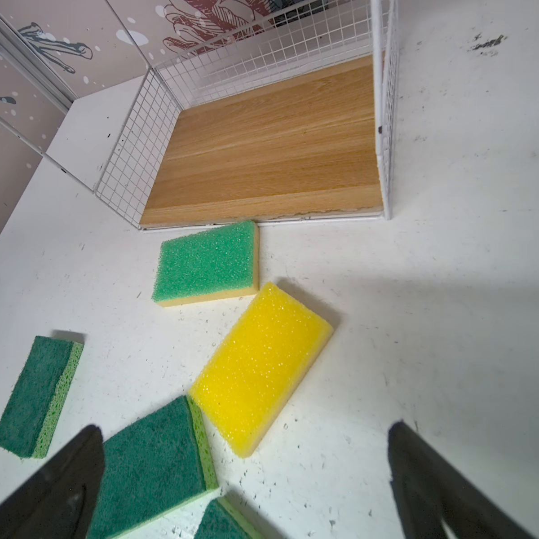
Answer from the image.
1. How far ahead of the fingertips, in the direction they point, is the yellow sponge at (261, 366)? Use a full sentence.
The forward distance from the fingertips along the gripper's axis to the yellow sponge at (261, 366) is 120 millimeters.
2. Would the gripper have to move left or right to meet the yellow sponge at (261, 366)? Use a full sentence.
To center on the yellow sponge at (261, 366), the arm must translate right.
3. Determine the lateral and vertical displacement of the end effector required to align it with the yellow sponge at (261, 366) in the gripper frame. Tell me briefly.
You'd move 15 millimeters to the right and 89 millimeters down.
